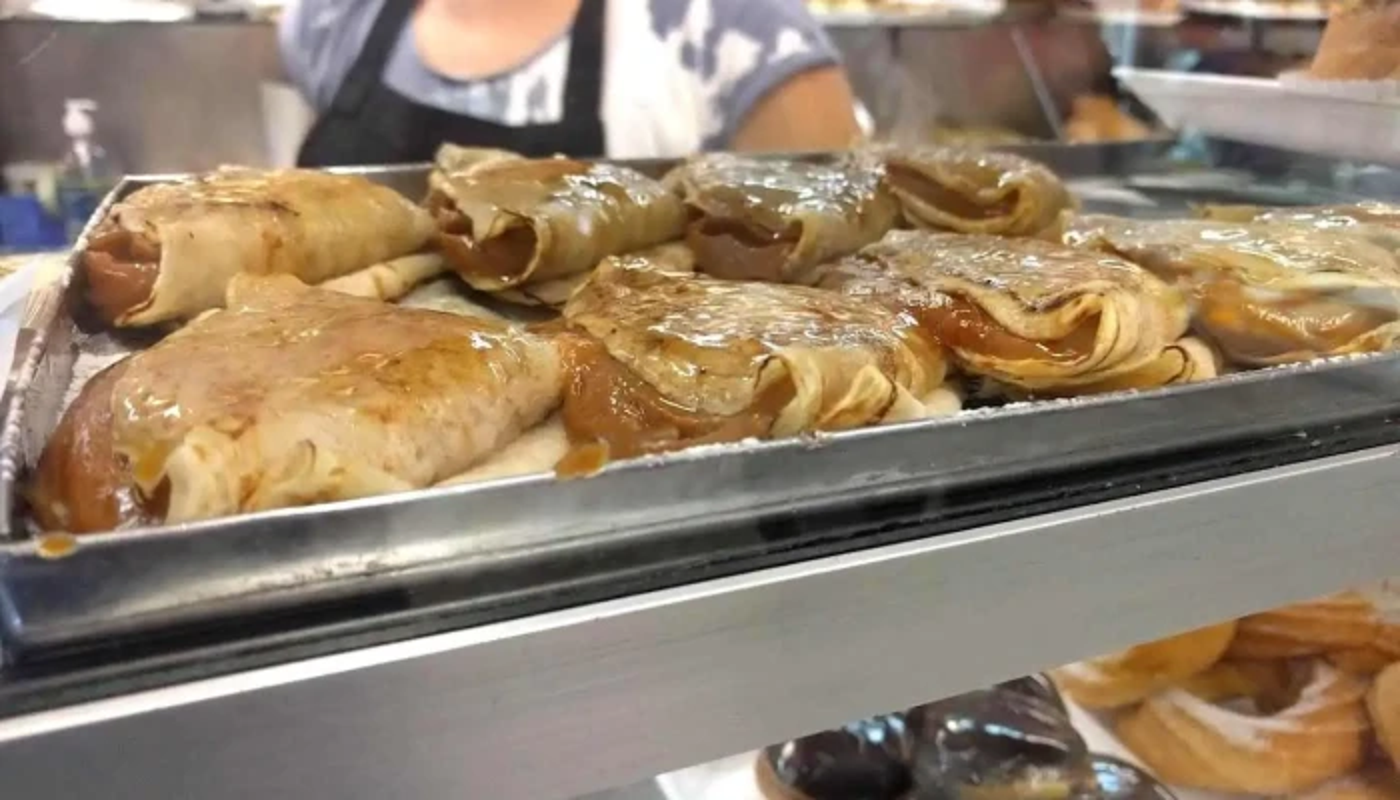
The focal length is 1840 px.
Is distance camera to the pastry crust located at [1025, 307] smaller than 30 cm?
Nope
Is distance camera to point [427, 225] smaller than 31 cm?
Nope
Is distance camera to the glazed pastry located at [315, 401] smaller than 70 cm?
Yep
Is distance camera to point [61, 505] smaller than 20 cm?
Nope
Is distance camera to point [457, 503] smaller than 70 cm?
Yep
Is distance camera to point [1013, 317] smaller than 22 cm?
Nope
